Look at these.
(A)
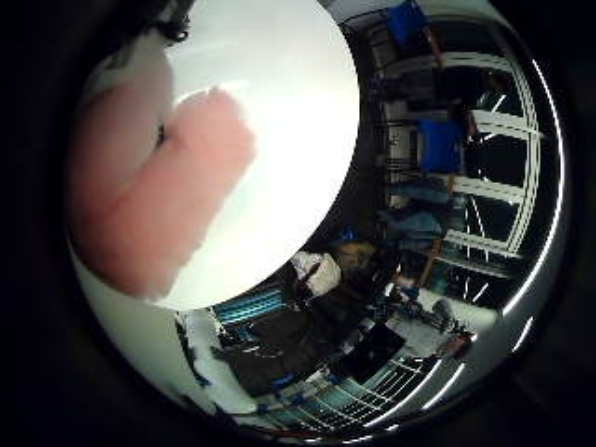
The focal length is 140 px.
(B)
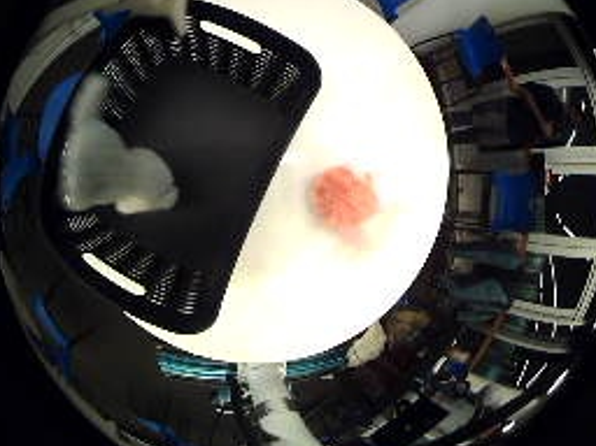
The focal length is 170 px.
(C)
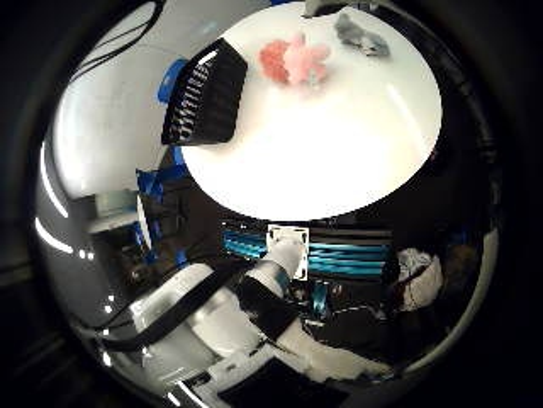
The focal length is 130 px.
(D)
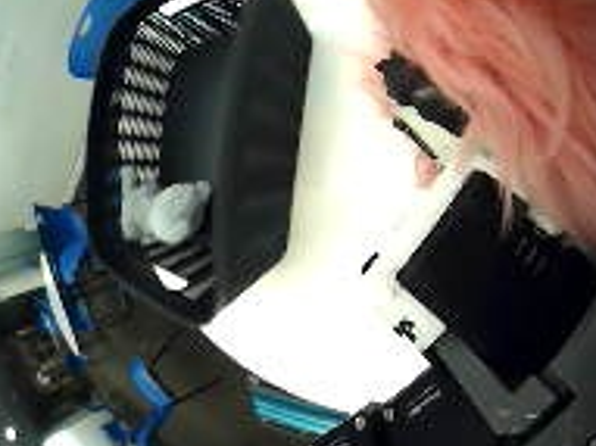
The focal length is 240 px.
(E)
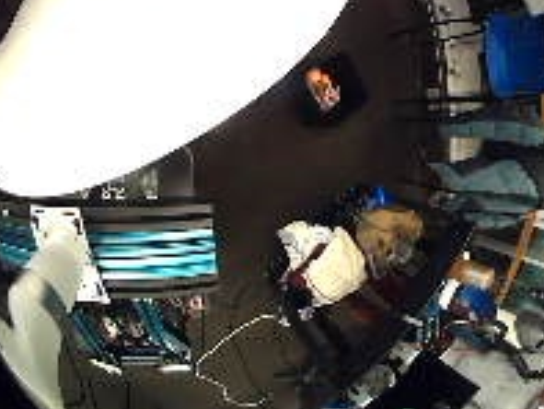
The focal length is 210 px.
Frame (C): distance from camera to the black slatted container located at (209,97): 23.8 cm
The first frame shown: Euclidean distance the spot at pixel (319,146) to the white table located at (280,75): 18.9 cm
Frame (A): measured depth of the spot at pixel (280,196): 29.3 cm
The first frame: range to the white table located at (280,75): 24.0 cm
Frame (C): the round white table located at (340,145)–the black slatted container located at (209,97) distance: 32.4 cm
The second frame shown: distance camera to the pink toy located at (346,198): 24.9 cm
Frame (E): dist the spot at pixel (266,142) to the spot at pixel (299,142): 19.1 cm
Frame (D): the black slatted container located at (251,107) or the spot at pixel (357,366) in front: The black slatted container located at (251,107)
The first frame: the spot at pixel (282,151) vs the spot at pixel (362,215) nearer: The spot at pixel (282,151)
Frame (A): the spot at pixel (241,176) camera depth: 23.6 cm
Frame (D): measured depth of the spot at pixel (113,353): 282.3 cm
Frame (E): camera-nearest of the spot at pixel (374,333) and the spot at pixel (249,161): The spot at pixel (374,333)
